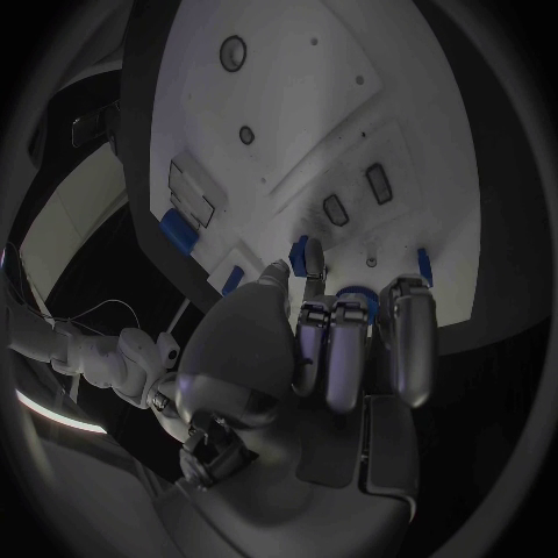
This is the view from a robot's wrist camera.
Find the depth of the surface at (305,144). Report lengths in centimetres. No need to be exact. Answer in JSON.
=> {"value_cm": 9}
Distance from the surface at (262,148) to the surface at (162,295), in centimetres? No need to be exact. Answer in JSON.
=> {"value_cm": 133}
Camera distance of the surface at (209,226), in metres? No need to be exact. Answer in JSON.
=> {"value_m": 0.20}
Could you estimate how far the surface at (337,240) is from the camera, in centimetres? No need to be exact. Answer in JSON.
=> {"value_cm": 13}
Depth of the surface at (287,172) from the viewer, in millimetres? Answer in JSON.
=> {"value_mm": 112}
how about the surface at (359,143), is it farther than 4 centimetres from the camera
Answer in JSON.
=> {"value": true}
